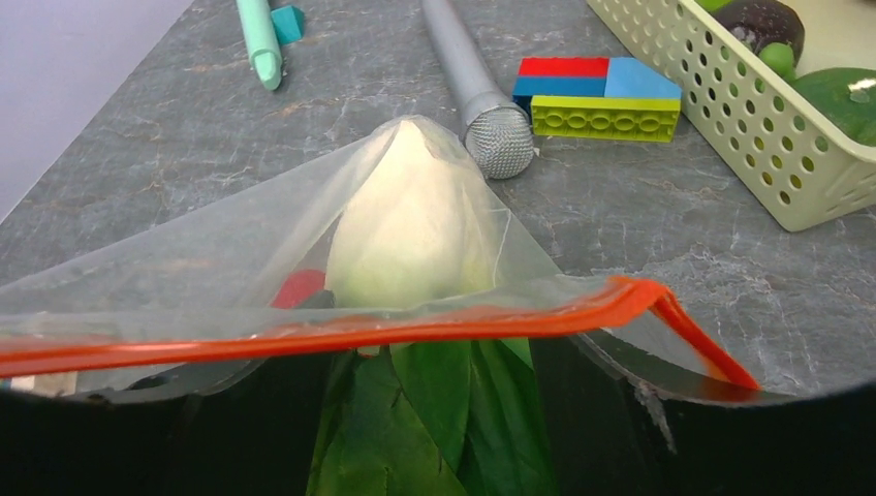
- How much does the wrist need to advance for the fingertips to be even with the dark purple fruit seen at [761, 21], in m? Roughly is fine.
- ~0.19 metres
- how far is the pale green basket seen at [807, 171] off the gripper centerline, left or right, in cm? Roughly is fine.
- Right by 19 centimetres
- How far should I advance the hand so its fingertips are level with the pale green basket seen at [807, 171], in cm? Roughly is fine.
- ~9 centimetres
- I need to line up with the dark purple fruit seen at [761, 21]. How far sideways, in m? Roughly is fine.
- Right by 0.19 metres
